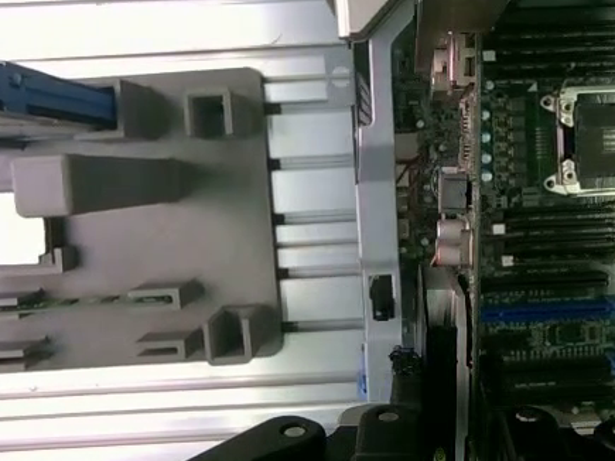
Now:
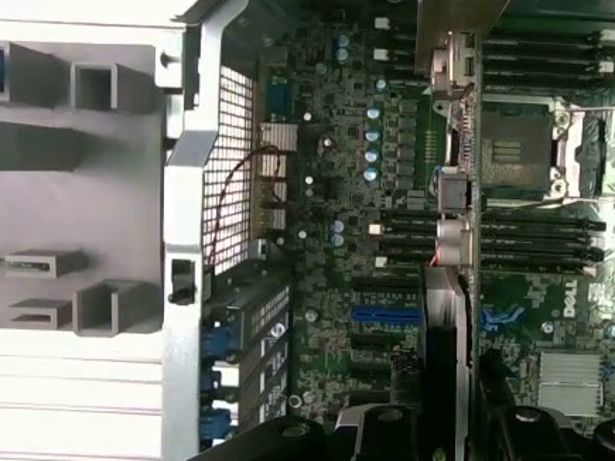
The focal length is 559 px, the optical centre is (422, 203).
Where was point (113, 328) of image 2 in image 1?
[247, 354]
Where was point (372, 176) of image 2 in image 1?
[489, 177]
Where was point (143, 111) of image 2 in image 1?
[245, 135]
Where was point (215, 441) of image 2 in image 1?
hidden
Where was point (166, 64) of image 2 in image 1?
[334, 82]
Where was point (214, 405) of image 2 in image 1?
hidden
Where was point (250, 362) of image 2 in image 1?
hidden
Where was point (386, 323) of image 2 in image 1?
[511, 321]
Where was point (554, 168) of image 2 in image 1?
out of view
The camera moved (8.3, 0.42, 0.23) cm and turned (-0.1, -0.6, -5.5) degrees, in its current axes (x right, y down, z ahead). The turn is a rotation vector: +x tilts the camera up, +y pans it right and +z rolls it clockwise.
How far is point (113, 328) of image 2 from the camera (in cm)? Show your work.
Same point in image 1: (247, 354)
Lens distortion: small
Without the rotation = (247, 354) rotated by (0.1, 0.6, 5.5) degrees = (240, 335)
Disparity in x = 240 - 113 = 127 px
Pixels from centre = 240 - 422 = -182 px
Depth = (focal length × move right - pixels from centre × move ahead) / disparity = (559 × 8.3 - (-182) × 0.23) / 127 = (4639.7 - (-41.86)) / 127 = 4681.56 / 127 = 36.9 cm
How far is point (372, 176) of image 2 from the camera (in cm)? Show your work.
Same point in image 1: (489, 177)
Lens distortion: small
Without the rotation = (489, 177) rotated by (0.1, 0.6, 5.5) degrees = (497, 183)
Disparity in x = 497 - 372 = 125 px
Pixels from centre = 497 - 422 = 75 px
Depth = (focal length × move right - pixels from centre × move ahead) / disparity = (559 × 8.3 - 75 × 0.23) / 125 = (4639.7 - 17.25) / 125 = 4622.45 / 125 = 37.0 cm
